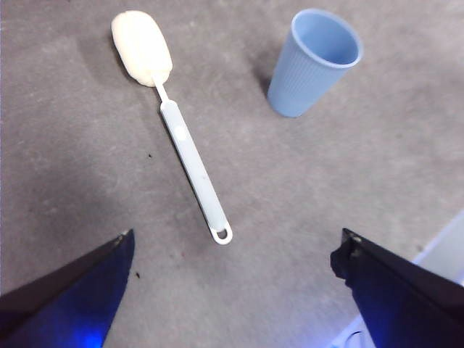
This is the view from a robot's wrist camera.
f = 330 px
**Question:** So in this shot, is the cup right or left of the handle?
**Answer:** right

**Question:** Which direction in the image, down or up, should the cup be moved toward the handle?
**Answer:** down

